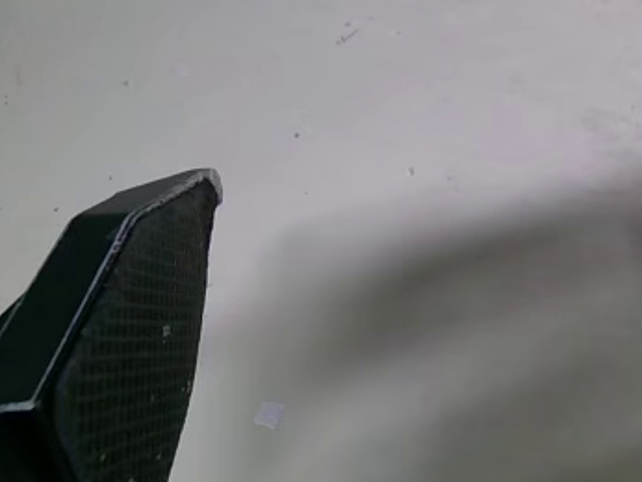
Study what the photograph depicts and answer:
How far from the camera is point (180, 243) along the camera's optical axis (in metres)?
0.092

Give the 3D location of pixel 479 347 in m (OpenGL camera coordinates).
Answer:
(0.030, -0.020, -0.140)

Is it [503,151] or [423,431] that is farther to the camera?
[503,151]

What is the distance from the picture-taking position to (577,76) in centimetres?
17.7

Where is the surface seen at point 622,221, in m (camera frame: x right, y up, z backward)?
(0.065, 0.004, -0.152)

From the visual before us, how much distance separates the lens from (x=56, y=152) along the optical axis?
0.178 metres

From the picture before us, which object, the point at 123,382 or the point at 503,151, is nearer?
the point at 123,382

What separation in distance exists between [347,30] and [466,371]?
100 millimetres

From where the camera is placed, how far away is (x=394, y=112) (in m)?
0.175

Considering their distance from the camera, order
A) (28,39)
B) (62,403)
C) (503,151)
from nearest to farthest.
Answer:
(62,403)
(503,151)
(28,39)

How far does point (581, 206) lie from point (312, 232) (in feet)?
0.193

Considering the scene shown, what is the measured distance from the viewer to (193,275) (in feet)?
0.319

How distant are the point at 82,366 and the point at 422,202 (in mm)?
104

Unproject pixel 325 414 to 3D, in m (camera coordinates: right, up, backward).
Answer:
(0.001, -0.031, -0.136)

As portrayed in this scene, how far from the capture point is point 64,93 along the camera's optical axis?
0.620 ft

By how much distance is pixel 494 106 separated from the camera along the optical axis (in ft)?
0.570

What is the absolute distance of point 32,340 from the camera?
66mm

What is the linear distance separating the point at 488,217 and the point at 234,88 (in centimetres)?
7.3

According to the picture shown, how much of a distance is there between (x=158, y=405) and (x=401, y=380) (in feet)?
0.211

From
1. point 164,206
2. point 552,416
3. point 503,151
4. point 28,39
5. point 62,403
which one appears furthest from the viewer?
point 28,39

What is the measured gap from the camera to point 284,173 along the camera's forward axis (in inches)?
6.57

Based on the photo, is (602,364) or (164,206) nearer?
(164,206)

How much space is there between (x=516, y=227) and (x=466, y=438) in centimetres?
4.7
